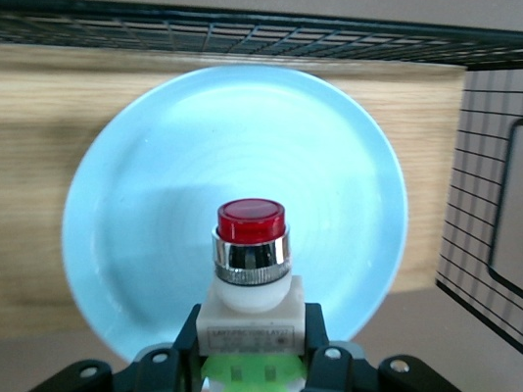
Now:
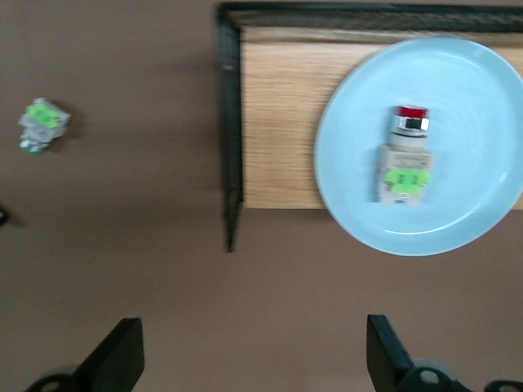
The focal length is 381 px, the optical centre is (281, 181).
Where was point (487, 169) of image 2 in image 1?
[346, 246]
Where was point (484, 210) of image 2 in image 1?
[346, 304]
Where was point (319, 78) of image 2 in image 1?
[68, 129]
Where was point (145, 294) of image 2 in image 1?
out of view
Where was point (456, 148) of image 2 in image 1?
[301, 222]
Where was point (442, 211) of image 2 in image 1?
hidden
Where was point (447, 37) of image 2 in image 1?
[265, 64]
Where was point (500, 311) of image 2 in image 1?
hidden
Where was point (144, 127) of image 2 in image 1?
out of view
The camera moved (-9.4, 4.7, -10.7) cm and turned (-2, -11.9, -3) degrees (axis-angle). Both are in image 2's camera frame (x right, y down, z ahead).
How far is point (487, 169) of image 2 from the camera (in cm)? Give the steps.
In image 1: (346, 246)
Lens distortion: small
Without the rotation = (346, 246) rotated by (2, 11.9, 3) degrees = (428, 241)
Shift in y = 241 − 169 = 72 px
Pixels from centre = 241 − 181 = 60 px
Depth = (focal length × move down − pixels from centre × move ahead) / shift = (381 × 4.7 − 60 × (-10.7)) / 72 = (1790.7 − (-642)) / 72 = 2432.7 / 72 = 33.8 cm
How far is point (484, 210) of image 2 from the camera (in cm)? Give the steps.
In image 1: (346, 304)
Lens distortion: small
Without the rotation = (346, 304) rotated by (2, 11.9, 3) degrees = (424, 302)
Shift in y = 302 − 210 = 92 px
Pixels from centre = 302 − 181 = 121 px
Depth = (focal length × move down − pixels from centre × move ahead) / shift = (381 × 4.7 − 121 × (-10.7)) / 92 = (1790.7 − (-1294.7)) / 92 = 3085.4 / 92 = 33.5 cm
